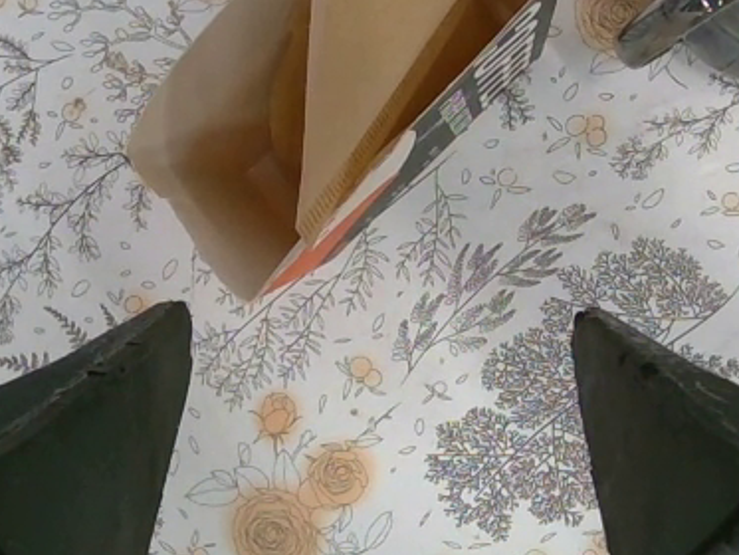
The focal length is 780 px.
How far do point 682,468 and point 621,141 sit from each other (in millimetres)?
253

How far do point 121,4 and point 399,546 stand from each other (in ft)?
0.909

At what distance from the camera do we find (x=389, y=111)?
0.200m

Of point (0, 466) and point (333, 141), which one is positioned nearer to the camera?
point (0, 466)

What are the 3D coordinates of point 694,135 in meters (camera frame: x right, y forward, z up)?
(0.138, 0.319, 0.060)

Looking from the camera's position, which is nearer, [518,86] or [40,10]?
[518,86]

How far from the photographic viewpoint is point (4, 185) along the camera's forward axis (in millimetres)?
366

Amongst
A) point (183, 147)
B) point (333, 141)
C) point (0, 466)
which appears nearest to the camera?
point (0, 466)

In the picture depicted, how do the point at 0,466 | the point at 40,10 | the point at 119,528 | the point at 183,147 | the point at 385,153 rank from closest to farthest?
the point at 0,466
the point at 119,528
the point at 385,153
the point at 183,147
the point at 40,10

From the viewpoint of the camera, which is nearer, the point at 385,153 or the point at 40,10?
the point at 385,153

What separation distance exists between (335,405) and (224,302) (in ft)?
0.226

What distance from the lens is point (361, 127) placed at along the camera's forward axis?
0.192 m

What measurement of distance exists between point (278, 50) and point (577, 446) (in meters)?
0.211

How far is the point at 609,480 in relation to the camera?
0.417 feet

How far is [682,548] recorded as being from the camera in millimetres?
96

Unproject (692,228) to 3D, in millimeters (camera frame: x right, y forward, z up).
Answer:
(137, 324, 21)

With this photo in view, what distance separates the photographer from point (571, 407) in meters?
0.340

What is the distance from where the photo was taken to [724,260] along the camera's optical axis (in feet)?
1.061

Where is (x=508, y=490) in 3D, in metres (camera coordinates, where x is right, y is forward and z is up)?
(0.062, 0.348, -0.094)

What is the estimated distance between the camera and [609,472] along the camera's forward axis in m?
0.127

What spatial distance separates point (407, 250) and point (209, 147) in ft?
0.366

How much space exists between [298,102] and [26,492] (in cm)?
22.2

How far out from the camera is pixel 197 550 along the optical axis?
0.372 meters
